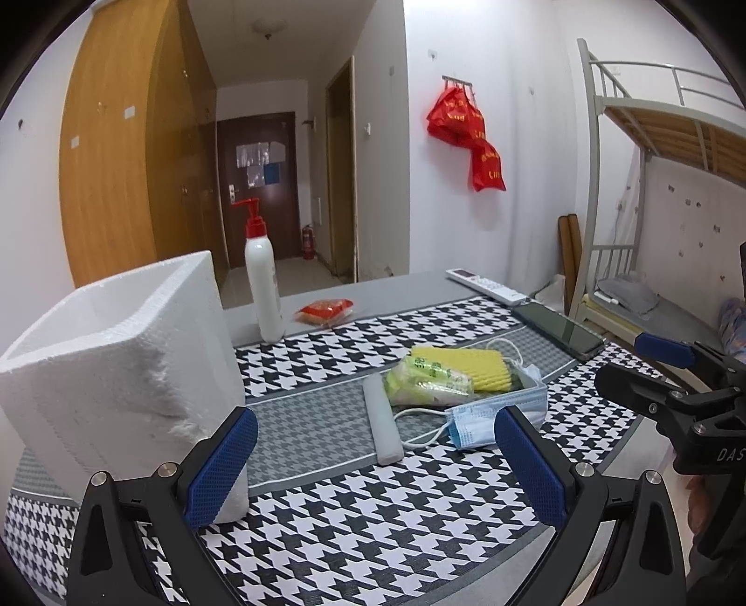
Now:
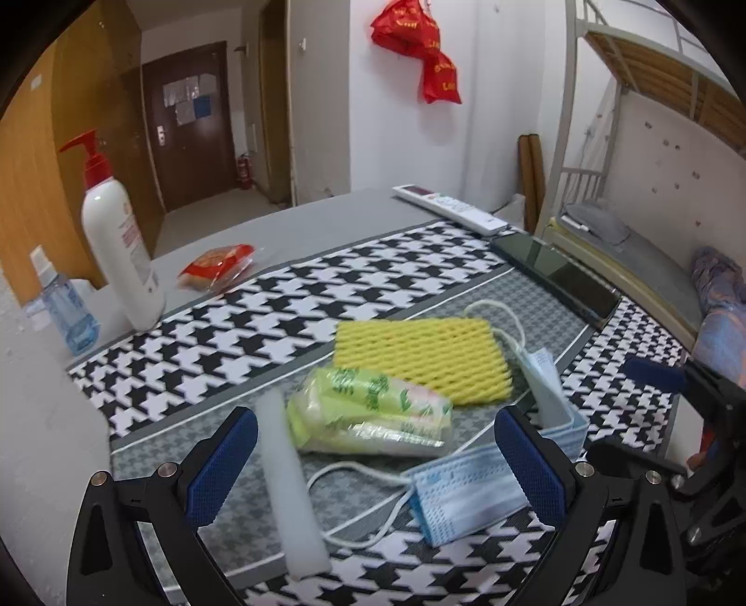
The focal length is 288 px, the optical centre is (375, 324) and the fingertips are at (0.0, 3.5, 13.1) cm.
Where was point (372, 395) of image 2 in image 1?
[433, 369]
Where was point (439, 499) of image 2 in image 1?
[465, 422]
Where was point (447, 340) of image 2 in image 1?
[474, 358]
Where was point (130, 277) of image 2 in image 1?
[273, 304]
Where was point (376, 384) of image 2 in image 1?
[435, 365]
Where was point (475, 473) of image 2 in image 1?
[484, 411]
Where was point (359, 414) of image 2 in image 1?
[426, 377]
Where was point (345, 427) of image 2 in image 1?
[418, 383]
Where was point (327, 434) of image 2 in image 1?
[409, 386]
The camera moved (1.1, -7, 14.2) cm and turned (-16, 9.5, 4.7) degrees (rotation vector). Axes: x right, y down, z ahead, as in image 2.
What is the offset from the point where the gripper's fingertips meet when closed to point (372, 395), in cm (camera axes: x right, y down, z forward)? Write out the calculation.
Same point in image 1: (433, 369)
Lens distortion: small
Without the rotation = (433, 369) rotated by (16, -9.5, -4.7) degrees = (384, 285)
Shift in y = 285 - 395 = -110 px
Pixels from centre = 285 - 324 = -39 px
Depth = (focal length * move down - pixels from centre * move ahead) / shift = (288 * (-7) - (-39) * 14.2) / (-110) = (-2016 - (-553.8)) / (-110) = -1462.2 / (-110) = 13.3 cm
Right of the camera = (x - centre x) * depth / focal length = (372 - 375) * 13.3 / 288 = -0.1 cm
Down from the camera = (y - centre y) * depth / focal length = (395 - 324) * 13.3 / 288 = 3.3 cm
From the fingertips = (right, down, depth) - fingertips = (-0.1, 3.3, 13.3) - (0.0, 3.5, 13.1) = (-0.1, -0.2, 0.2) cm
Between the fingers? yes
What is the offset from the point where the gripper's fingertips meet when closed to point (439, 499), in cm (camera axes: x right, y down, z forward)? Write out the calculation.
Same point in image 1: (465, 422)
Lens distortion: too large to triangulate
Depth by eye ≈ 11.3 cm
Right of the camera ≈ 3.0 cm
Down from the camera ≈ 8.1 cm
From the fingertips = (right, down, depth) - fingertips = (3.0, 8.1, 11.3) - (0.0, 3.5, 13.1) = (3.0, 4.6, -1.8) cm
Between the fingers? no
